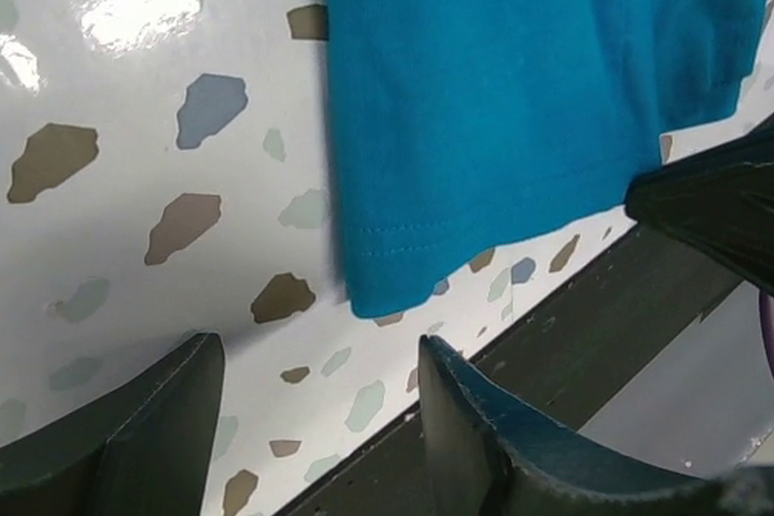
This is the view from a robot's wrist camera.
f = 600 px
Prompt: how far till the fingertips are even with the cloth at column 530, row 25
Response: Approximately 6.8cm

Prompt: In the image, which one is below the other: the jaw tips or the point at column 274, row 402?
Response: The point at column 274, row 402

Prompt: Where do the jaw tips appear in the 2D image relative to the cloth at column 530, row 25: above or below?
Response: Below

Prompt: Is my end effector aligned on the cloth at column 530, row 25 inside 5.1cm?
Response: No

